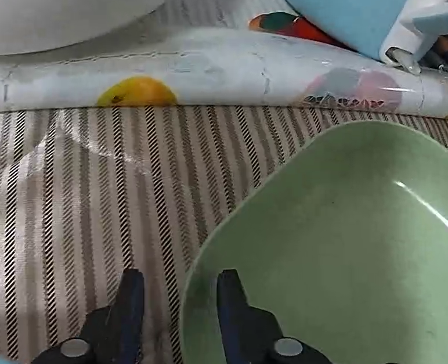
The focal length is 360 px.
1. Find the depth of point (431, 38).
21.9 cm.
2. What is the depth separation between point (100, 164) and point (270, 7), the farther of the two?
9.8 cm.
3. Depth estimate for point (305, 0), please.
23.5 cm.
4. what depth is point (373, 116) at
22.2 cm.
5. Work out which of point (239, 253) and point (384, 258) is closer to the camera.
Point (239, 253).
